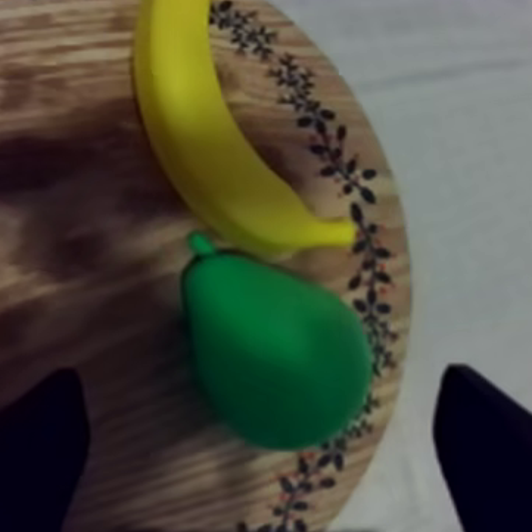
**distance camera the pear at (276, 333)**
roughly 181 millimetres

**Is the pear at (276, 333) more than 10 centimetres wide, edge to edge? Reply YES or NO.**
NO

